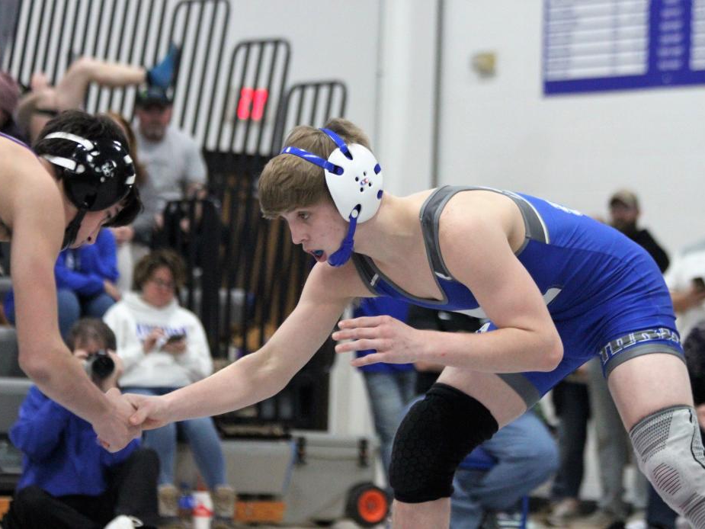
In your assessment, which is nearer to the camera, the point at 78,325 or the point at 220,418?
the point at 78,325

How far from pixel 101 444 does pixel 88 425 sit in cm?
255

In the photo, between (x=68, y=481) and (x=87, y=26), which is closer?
(x=68, y=481)

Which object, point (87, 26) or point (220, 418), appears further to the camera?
point (87, 26)

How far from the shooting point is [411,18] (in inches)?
662

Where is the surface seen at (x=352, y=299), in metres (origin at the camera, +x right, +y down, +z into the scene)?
(0.00, 0.09, 6.06)

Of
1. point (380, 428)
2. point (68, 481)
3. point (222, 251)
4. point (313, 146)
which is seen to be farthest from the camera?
point (222, 251)

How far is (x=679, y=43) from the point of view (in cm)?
1486

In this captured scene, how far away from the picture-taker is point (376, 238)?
18.0 feet

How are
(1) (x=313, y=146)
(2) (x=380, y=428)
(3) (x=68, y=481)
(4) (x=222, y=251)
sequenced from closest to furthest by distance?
(1) (x=313, y=146) < (3) (x=68, y=481) < (2) (x=380, y=428) < (4) (x=222, y=251)

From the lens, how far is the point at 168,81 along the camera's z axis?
39.8ft

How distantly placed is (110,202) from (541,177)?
10.4m

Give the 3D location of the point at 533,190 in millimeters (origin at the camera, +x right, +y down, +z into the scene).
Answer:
(1258, -515, 16029)

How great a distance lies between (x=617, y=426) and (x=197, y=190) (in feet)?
8.60

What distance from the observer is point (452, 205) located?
537 centimetres

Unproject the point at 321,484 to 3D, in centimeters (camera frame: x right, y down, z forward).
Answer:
(-16, 112, 1183)

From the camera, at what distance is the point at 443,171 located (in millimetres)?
16765

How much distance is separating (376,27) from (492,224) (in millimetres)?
12090

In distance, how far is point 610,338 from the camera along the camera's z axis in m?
5.75

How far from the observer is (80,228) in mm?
5665

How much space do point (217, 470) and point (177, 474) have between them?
361 mm

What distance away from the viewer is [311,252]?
5.52 m

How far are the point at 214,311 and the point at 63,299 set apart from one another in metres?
2.05
